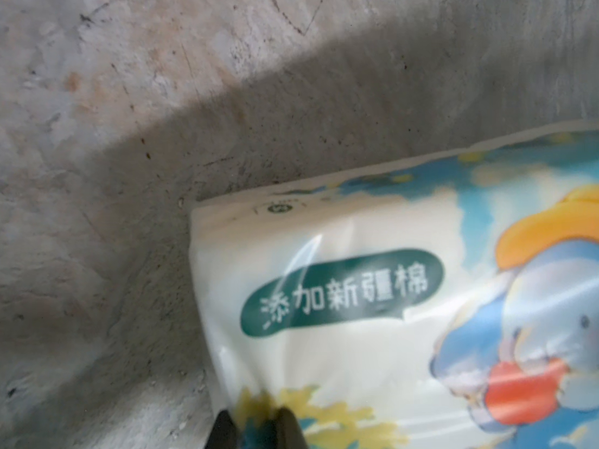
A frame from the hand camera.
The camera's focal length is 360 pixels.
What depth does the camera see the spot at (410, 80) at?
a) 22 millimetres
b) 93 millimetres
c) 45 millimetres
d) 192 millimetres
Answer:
d
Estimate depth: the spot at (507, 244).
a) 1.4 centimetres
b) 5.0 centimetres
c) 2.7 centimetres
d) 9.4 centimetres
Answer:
d
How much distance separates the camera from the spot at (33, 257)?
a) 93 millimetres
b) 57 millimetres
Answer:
a
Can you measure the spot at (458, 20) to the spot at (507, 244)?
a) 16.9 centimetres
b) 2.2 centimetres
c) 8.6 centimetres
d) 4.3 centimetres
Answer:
a
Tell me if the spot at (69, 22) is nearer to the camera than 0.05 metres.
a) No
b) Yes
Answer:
a
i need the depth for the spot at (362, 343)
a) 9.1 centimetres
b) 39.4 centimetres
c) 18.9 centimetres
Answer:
a
